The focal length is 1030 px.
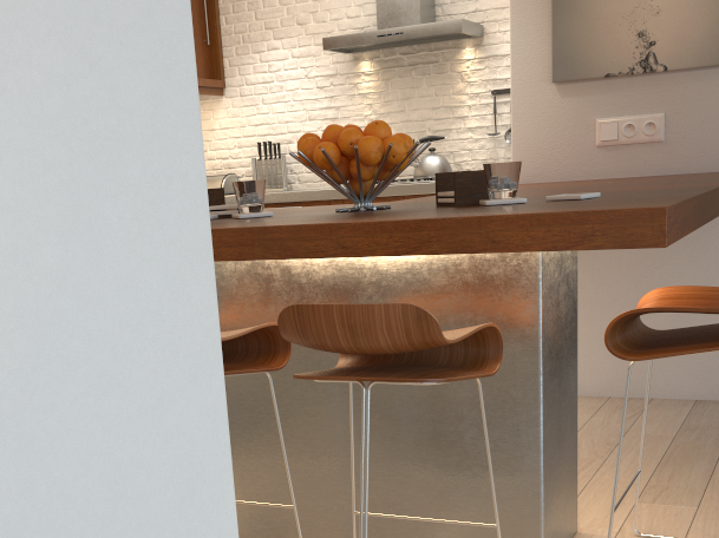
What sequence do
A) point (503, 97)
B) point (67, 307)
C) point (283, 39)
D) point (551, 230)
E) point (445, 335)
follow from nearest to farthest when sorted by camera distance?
point (67, 307) < point (551, 230) < point (445, 335) < point (503, 97) < point (283, 39)

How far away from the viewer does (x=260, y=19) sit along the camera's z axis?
318 inches

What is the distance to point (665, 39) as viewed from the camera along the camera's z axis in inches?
168

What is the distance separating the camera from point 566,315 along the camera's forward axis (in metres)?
2.67

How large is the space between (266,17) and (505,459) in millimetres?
6081

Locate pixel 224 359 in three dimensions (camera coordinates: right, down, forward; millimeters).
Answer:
(-337, 224, 2573)

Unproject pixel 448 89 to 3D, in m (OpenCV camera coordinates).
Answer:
(0.60, -1.22, 7.53)

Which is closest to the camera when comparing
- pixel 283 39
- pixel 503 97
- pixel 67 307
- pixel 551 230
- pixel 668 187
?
pixel 67 307

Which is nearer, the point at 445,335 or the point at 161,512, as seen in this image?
the point at 161,512

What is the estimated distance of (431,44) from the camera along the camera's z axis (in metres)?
7.55

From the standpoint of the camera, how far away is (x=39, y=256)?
2.18ft

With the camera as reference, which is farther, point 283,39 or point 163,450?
point 283,39

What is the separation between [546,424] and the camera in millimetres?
2502

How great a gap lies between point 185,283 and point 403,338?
49.0 inches

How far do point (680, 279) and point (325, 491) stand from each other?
221 centimetres

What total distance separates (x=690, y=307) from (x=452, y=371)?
2.09 feet

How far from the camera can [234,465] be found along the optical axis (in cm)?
284

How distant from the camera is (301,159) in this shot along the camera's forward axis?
2726mm

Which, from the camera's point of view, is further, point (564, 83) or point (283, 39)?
point (283, 39)

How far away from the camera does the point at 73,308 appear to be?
694 mm

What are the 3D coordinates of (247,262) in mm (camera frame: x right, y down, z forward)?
(-297, -15, 2754)

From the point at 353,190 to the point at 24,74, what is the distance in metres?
2.09

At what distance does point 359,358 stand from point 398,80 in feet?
17.8
